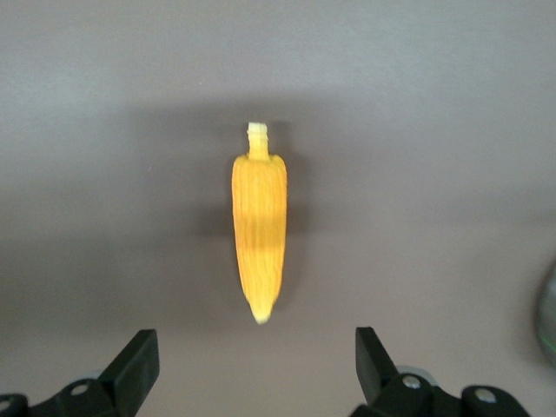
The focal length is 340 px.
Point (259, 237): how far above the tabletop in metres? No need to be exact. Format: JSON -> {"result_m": 0.04}
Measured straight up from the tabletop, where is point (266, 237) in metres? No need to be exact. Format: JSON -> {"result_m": 0.04}
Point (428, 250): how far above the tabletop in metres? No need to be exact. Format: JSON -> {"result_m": 0.00}
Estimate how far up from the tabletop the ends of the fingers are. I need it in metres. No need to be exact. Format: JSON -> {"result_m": 0.19}
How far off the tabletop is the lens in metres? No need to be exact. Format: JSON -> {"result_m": 0.32}
